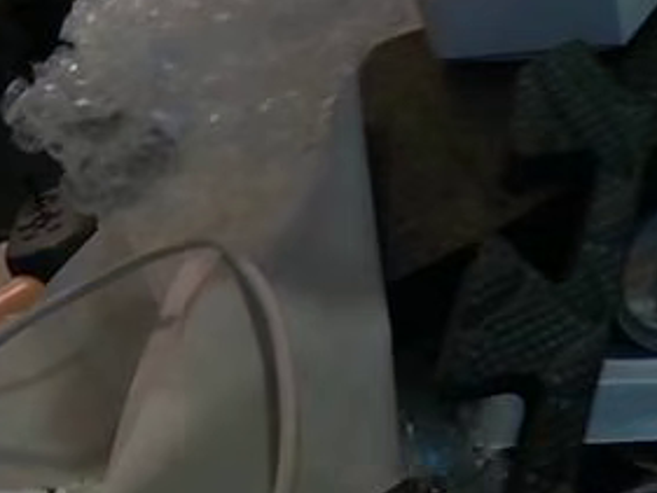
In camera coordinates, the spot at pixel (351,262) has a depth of 22.4 centimetres.
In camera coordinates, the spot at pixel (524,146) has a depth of 22.1 centimetres.
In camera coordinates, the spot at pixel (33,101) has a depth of 23.0 centimetres.
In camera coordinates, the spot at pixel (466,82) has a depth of 29.1 centimetres.
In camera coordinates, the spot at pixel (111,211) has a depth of 24.5 centimetres.
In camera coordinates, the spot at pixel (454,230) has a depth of 22.9 centimetres.
